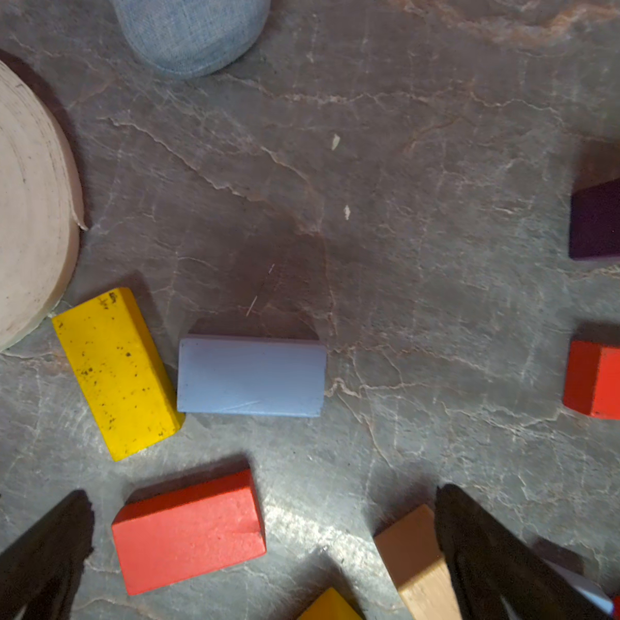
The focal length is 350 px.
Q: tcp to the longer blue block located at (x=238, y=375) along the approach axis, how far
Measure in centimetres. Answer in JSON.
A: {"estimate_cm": 5.2}
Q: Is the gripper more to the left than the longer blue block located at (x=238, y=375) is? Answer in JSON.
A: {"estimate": false}
